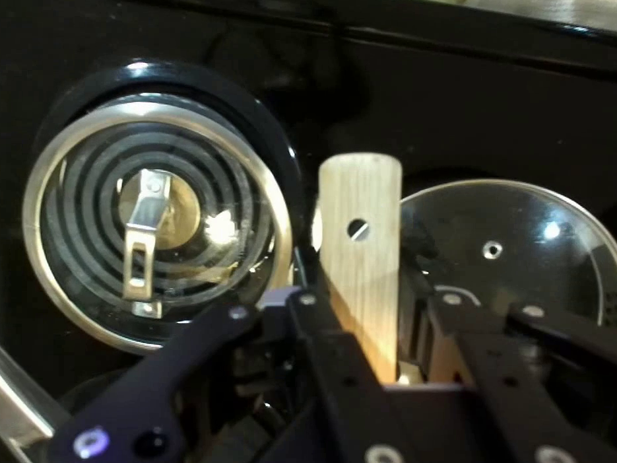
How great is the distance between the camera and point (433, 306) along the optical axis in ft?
0.441

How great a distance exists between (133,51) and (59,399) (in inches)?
10.32

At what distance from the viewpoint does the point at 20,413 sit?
0.230 meters

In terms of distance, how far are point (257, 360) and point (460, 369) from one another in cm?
4.7

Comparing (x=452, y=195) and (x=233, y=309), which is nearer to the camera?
(x=233, y=309)

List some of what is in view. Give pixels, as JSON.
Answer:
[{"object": "glass lid", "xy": [150, 220]}]

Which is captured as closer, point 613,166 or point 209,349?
point 209,349

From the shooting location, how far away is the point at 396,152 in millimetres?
325

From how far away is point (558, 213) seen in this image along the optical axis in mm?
306

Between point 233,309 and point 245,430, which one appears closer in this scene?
point 233,309

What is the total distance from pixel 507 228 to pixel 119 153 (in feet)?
0.796

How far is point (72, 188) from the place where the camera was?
0.302 metres

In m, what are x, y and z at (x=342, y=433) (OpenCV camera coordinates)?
(0.005, 0.031, 0.075)

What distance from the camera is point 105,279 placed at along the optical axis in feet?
1.037

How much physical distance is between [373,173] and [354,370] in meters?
0.074

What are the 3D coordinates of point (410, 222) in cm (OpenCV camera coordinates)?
(6.2, -0.5, 30.4)

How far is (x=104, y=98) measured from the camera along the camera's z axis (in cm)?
29.7

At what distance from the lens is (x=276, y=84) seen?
12.11 inches
